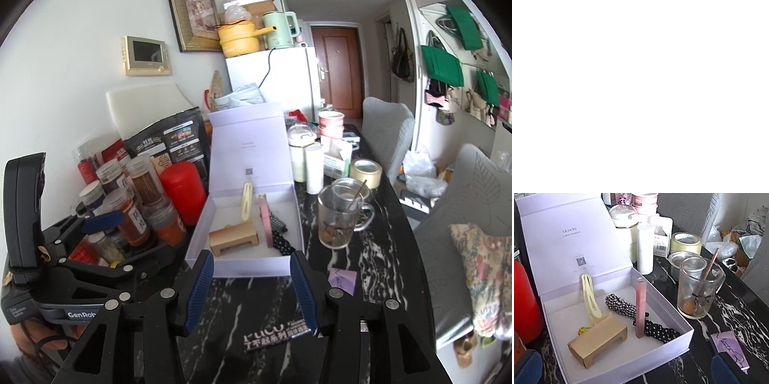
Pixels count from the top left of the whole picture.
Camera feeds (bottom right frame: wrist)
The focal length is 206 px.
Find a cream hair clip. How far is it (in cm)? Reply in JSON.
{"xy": [591, 300], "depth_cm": 42.7}
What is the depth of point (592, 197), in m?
0.511
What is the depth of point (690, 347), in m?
0.366
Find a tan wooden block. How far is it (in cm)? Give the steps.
Pixel: (597, 341)
Endpoints: (575, 358), (622, 322)
Apparent size = sqrt((622 - 575)^2 + (358 - 322)^2) = 59 px
Physical size: about 10.4 cm
Depth = focal length * physical size / apparent size = 206 * 10.4 / 59 = 36.3 cm
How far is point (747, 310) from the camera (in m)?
0.429
